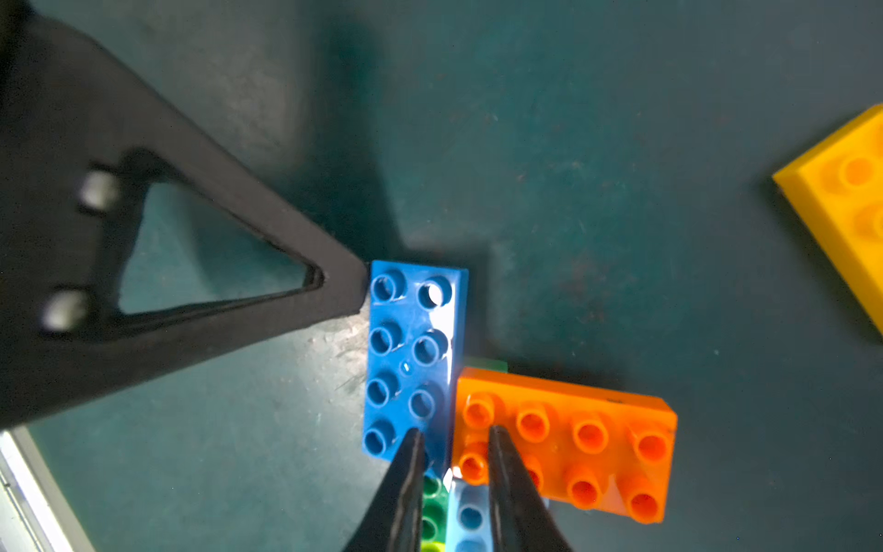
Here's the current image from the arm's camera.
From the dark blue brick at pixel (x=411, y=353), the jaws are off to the right as seen in the photo.
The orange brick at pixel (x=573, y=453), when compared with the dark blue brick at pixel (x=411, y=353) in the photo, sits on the right.
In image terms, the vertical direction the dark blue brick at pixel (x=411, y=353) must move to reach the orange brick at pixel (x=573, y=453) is down.
